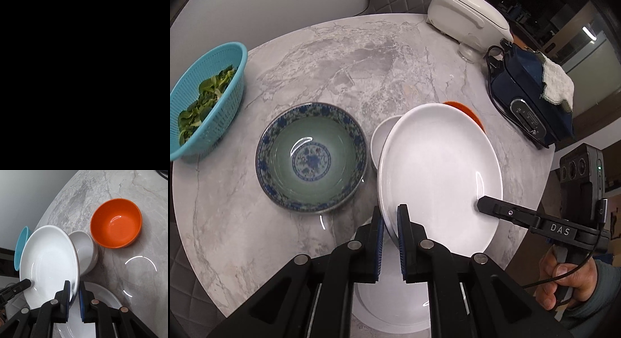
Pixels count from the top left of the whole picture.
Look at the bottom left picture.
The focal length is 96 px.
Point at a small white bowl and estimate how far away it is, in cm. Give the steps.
Location: (85, 252)
Edge pixels: (80, 230), (91, 269)
Size in the image = √((91 − 80)² + (269 − 230)²) = 41 px
Real size ≈ 10.4 cm
Distance from the camera = focal length × real size ÷ size in the image = 96 × 10.4 ÷ 41 = 24.4 cm
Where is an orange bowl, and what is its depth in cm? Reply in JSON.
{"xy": [116, 224], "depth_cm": 20.2}
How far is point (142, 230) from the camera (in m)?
0.162
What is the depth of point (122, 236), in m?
0.191
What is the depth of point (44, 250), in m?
0.173
